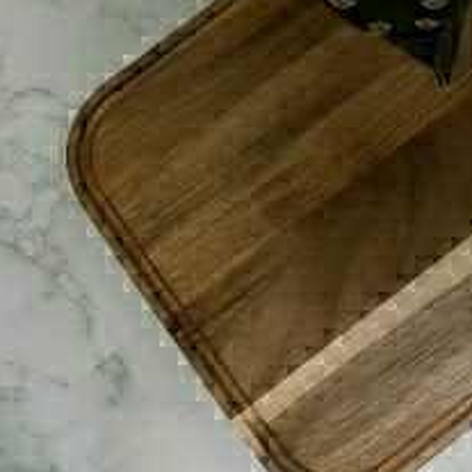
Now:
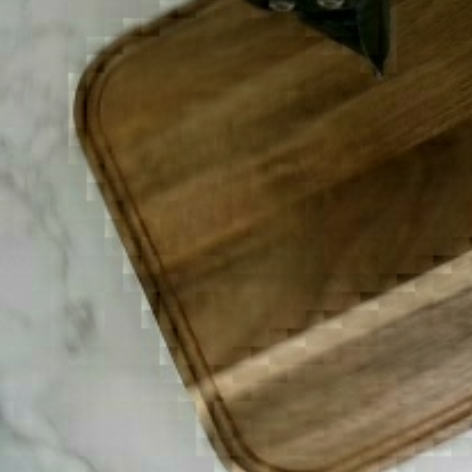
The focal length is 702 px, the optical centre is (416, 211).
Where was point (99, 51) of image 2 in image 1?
[81, 106]
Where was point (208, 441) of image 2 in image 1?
[261, 463]
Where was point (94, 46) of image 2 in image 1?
[76, 101]
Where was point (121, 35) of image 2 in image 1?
[102, 87]
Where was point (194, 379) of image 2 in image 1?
[237, 411]
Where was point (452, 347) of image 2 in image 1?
[469, 330]
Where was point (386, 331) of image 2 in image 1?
[405, 327]
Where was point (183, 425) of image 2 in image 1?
[230, 450]
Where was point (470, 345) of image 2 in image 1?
out of view
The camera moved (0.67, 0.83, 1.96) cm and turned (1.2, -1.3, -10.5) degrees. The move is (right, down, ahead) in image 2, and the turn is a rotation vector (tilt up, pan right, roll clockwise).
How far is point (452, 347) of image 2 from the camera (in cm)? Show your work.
Same point in image 1: (469, 330)
Lens distortion: small
Corrected for the turn = (469, 330) rotated by (-1.2, 1.3, 10.5) degrees = (461, 354)
Disparity in x = 461 - 452 = 9 px, too small to triangulate
Depth ≈ 40.7 cm
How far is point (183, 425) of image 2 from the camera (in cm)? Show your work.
Same point in image 1: (230, 450)
Lens distortion: small
Corrected for the turn = (230, 450) rotated by (-1.2, 1.3, 10.5) degrees = (204, 428)
Disparity in x = 204 - 183 = 21 px
Pixels from centre = 204 - 416 = -212 px
Depth = (focal length × move right - pixels from centre × move ahead) / disparity = (702 × 0.67 - (-212) × 1.96) / 21 = (470.34 - (-415.52)) / 21 = 885.86 / 21 = 42.2 cm
